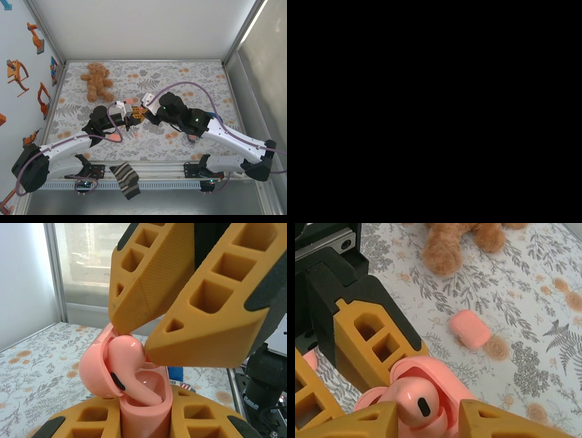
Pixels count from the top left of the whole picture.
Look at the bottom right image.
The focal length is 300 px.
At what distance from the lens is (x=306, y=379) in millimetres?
102

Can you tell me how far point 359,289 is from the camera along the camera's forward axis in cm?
12.0

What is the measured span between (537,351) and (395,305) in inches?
15.06

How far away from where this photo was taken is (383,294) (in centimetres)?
12.5

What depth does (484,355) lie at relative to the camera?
0.442m

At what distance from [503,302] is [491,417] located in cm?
42.9

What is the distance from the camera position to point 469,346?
0.431 metres

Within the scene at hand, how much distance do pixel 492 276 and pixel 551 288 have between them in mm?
113

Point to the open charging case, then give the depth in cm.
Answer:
(448,387), 10.3 cm

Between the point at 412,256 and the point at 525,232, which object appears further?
the point at 525,232

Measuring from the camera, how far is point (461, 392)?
0.339 feet

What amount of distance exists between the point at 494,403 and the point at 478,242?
0.941ft

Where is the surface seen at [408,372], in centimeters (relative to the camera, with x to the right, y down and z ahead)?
(-1.1, 1.5, 10.8)

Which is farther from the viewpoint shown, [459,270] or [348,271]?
[459,270]

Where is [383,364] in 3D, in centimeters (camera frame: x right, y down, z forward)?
(-2.2, 1.3, 11.8)

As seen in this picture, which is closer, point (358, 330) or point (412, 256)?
point (358, 330)

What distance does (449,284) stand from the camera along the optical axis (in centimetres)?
48.9

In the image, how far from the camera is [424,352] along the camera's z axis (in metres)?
0.129
